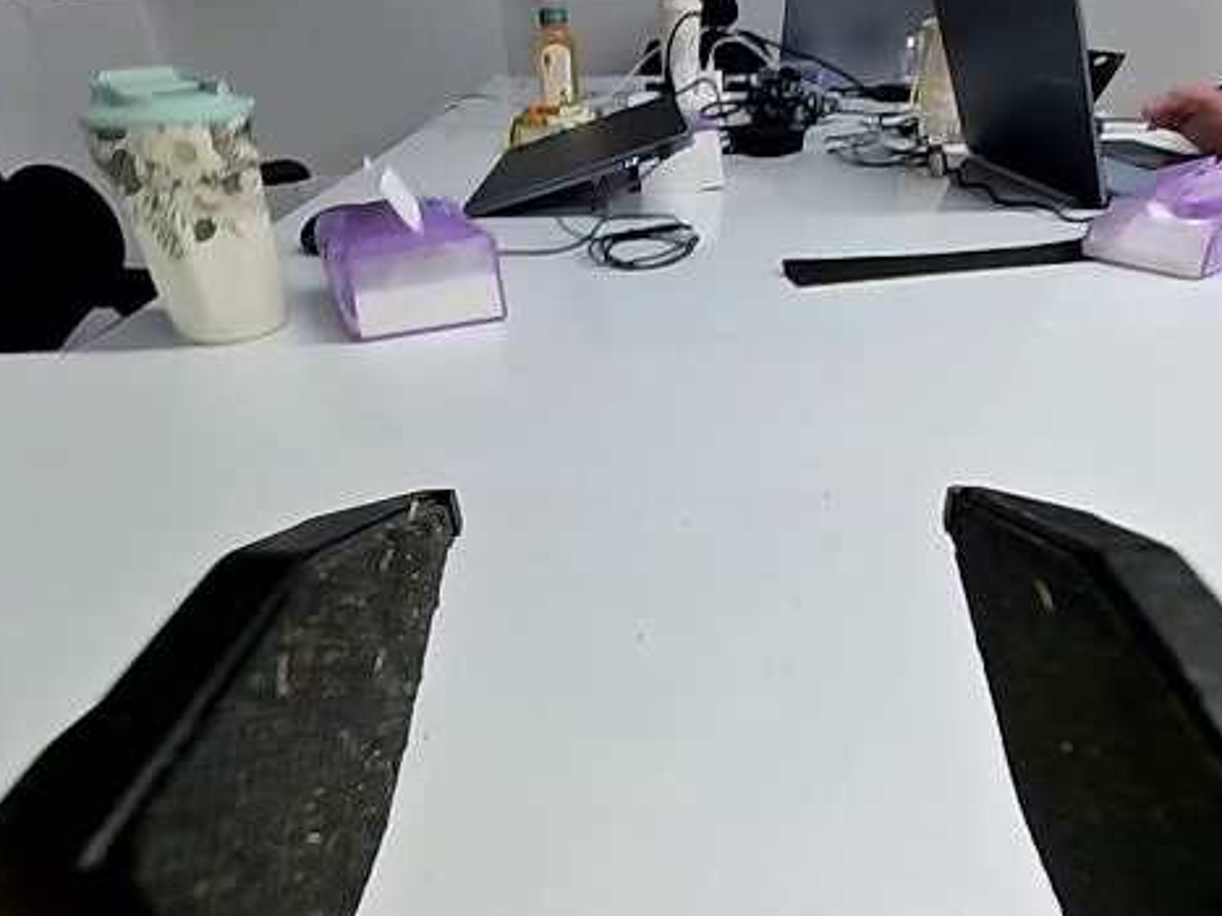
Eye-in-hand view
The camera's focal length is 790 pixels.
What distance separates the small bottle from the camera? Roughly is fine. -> 45 inches
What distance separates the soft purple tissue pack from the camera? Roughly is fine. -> 24 inches
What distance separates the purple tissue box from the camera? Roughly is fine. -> 20 inches
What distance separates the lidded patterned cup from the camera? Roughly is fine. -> 18 inches
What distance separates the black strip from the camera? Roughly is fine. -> 25 inches
